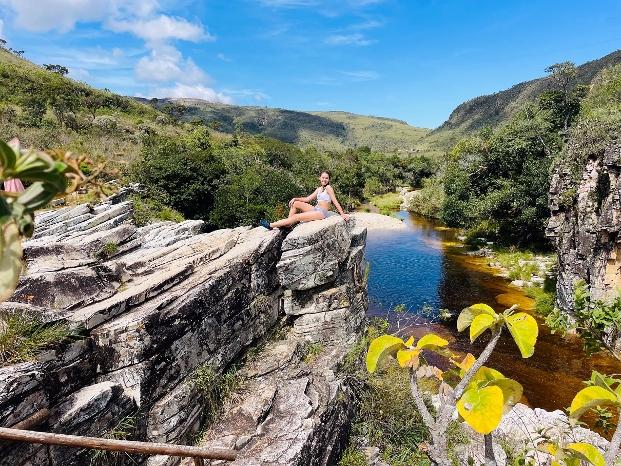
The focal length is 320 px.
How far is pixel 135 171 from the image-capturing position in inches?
679

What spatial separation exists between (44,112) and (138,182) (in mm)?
23397

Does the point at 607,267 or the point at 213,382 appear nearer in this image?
the point at 213,382

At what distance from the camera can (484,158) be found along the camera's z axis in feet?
77.9

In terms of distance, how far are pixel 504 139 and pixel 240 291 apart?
21915 mm

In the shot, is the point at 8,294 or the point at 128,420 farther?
the point at 128,420

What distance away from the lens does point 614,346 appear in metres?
10.8

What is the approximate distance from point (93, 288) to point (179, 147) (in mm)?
16618

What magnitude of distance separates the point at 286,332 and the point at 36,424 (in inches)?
202

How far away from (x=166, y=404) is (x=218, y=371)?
4.03ft

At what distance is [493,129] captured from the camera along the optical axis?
71062 mm

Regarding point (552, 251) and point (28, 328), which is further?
point (552, 251)

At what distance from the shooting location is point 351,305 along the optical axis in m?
8.74

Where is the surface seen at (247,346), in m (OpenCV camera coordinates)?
(-1.42, 2.57, 7.26)

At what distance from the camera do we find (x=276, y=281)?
830 cm

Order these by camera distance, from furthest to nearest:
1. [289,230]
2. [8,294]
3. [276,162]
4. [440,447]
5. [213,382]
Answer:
[276,162] > [289,230] > [213,382] > [440,447] > [8,294]

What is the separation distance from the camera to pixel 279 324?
27.0 feet

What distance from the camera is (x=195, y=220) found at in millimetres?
11398

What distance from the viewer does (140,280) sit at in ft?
22.0

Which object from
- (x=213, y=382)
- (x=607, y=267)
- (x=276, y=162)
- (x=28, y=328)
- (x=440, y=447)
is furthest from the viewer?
(x=276, y=162)

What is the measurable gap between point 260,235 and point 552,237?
13.6 metres

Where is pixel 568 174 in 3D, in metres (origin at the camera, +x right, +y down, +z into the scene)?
(10.60, -2.39, 13.20)

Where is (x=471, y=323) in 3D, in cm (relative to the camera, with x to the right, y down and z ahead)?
(126, 71, 250)
